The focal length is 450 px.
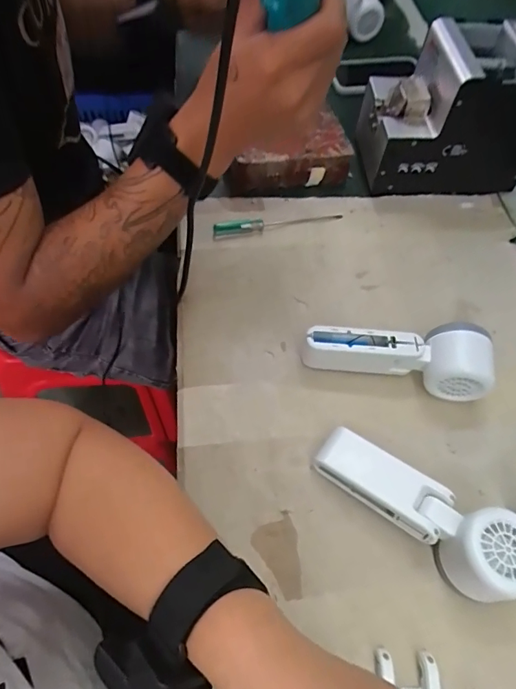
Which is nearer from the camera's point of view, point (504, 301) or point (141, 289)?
point (504, 301)

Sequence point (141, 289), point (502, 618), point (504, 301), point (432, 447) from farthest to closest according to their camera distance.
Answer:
point (141, 289) → point (504, 301) → point (432, 447) → point (502, 618)

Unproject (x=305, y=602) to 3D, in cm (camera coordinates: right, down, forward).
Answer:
(3.4, 18.6, 32.3)

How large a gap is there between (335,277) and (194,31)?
1.358 feet

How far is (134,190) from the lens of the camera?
36.5cm

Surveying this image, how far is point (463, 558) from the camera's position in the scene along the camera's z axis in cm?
31.4

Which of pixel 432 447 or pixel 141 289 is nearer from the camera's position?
pixel 432 447

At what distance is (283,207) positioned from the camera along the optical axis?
51.6 centimetres

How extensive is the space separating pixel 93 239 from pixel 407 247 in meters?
0.329

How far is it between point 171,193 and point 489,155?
35.7 cm

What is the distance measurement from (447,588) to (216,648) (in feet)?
0.689

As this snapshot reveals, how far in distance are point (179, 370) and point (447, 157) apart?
37.1 centimetres

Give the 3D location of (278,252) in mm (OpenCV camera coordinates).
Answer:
(22, -99, 485)

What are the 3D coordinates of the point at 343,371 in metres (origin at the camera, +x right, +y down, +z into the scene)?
(0.079, 0.025, 0.415)

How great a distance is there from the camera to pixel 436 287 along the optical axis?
47.9 centimetres

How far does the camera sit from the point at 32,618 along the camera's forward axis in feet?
1.185

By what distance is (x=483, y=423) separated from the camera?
1.322 ft

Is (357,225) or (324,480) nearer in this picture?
(324,480)

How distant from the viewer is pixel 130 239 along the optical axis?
1.255 feet

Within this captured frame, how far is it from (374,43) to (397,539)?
0.705 meters

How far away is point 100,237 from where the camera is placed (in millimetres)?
376

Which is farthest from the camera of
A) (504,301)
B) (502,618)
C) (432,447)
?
(504,301)

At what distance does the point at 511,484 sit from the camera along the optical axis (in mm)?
378
